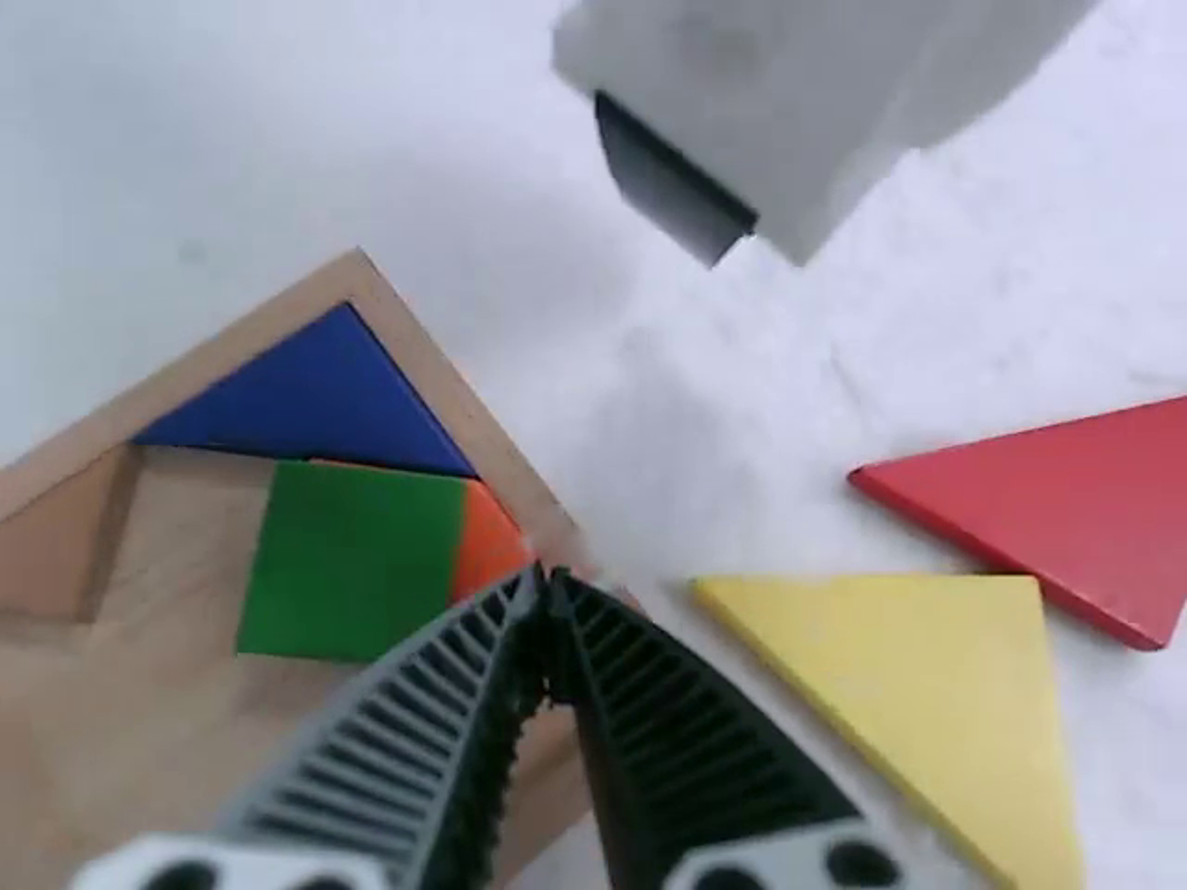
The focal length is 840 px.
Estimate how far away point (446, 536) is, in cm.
15.4
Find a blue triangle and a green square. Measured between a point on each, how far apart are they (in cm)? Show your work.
Blue triangle: at (306, 392), depth ≈ 17.1 cm
Green square: at (355, 557), depth ≈ 15.2 cm
Offset in the image plane ≈ 3.5 cm
Depth offset = 17.1 - 15.2 = 1.9 cm
Straight-line distance = √(offset in the image plane² + depth offset²) = √(3.5² + 1.9²) = 4.0 cm
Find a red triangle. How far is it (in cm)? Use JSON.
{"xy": [1058, 512], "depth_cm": 17.2}
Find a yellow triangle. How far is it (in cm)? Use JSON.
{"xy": [911, 685], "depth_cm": 16.0}
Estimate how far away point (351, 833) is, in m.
0.079
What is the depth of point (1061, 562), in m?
0.169
